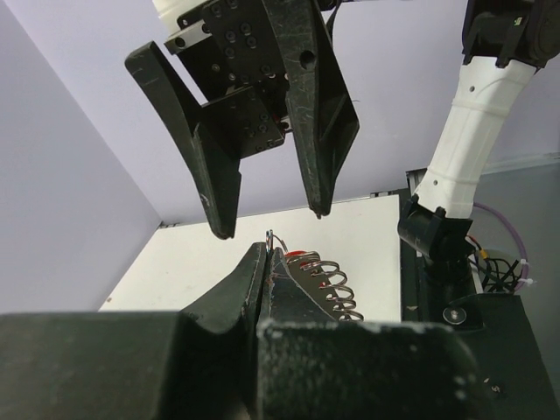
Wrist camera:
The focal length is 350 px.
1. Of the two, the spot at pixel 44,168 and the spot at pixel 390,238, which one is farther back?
Checking the spot at pixel 44,168 against the spot at pixel 390,238, the farther from the camera turns out to be the spot at pixel 44,168.
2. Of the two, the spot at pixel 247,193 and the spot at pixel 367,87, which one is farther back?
Checking the spot at pixel 247,193 against the spot at pixel 367,87, the farther from the camera turns out to be the spot at pixel 247,193.
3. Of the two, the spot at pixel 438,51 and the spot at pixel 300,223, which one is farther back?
Checking the spot at pixel 438,51 against the spot at pixel 300,223, the farther from the camera turns out to be the spot at pixel 300,223.
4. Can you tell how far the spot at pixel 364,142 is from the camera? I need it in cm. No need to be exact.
The spot at pixel 364,142 lies at roughly 76 centimetres from the camera.
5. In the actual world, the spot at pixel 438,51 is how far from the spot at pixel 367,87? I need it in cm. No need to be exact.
The distance of the spot at pixel 438,51 from the spot at pixel 367,87 is about 14 centimetres.
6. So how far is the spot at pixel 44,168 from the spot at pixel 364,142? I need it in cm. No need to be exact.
The segment joining the spot at pixel 44,168 and the spot at pixel 364,142 has a length of 72 centimetres.
